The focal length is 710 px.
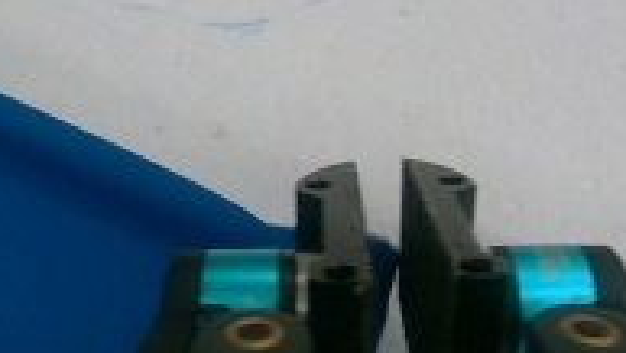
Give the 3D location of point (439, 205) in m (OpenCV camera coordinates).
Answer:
(0.017, 0.004, 0.093)

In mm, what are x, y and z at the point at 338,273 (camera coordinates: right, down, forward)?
(3, 11, 82)

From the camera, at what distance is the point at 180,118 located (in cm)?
14.4

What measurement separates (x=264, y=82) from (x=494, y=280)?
8.2cm

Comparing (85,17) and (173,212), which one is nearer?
(173,212)

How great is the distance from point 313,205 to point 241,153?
45 millimetres

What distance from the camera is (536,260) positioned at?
0.277ft

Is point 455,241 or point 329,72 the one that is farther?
point 329,72

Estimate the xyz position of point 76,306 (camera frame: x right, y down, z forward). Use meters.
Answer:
(-0.041, 0.023, 0.121)

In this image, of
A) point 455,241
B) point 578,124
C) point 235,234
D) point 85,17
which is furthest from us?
point 85,17

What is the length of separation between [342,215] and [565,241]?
0.052 meters

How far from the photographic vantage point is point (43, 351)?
0.385 ft

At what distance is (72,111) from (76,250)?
34 millimetres

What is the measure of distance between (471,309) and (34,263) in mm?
83

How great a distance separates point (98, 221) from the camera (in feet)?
0.428

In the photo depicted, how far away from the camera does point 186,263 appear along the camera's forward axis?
3.42 inches

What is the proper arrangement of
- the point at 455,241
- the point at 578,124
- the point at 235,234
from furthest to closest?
the point at 578,124, the point at 235,234, the point at 455,241

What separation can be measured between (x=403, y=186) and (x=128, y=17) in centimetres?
8.5

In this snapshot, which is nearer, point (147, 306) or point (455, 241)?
point (455, 241)

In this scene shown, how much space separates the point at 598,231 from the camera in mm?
124

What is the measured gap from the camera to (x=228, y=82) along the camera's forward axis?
0.487ft

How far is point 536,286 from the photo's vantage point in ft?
0.266

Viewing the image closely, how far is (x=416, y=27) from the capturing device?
0.502ft
